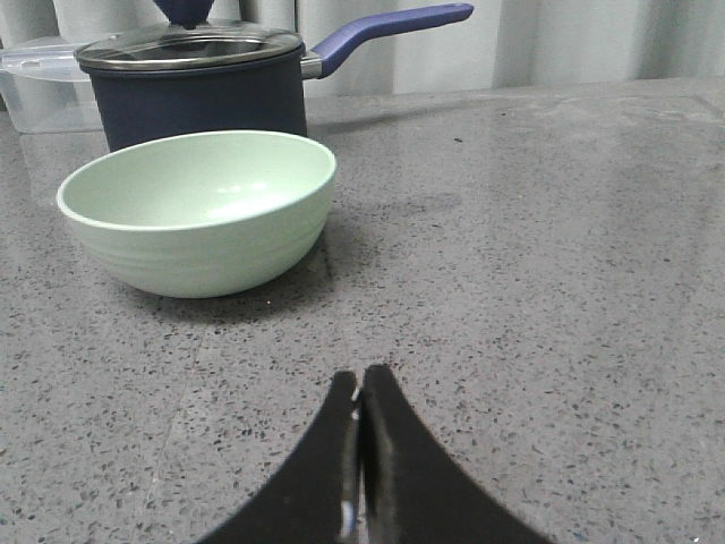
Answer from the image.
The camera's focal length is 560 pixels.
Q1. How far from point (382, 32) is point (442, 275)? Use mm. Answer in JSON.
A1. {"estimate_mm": 285}

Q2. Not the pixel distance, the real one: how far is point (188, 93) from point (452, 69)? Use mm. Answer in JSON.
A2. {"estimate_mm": 367}

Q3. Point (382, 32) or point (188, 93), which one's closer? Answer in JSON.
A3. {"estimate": "point (188, 93)"}

